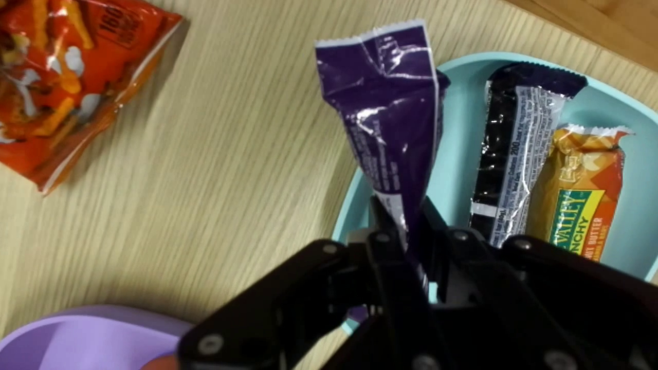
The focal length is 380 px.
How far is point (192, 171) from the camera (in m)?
0.223
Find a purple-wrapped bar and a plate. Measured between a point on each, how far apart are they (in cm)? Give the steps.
Purple-wrapped bar: at (388, 107), depth ≈ 12.8 cm
Plate: at (458, 133), depth ≈ 22.4 cm
Offset across the image ≈ 5.6 cm
Depth offset = 22.4 - 12.8 = 9.6 cm
Straight-line distance = √(offset across the image² + depth offset²) = √(5.6² + 9.6²) = 11.1 cm
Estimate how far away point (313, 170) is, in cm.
22.8
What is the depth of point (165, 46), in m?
0.201
